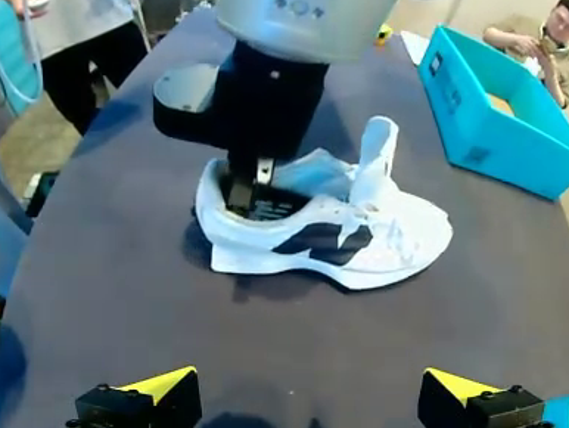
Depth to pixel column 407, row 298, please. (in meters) Approximately 0.345 m.
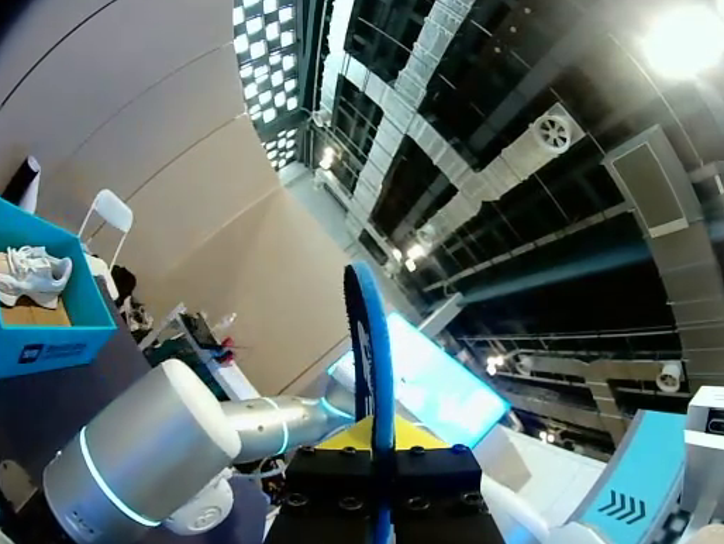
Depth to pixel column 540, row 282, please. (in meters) Approximately 5.378 m.
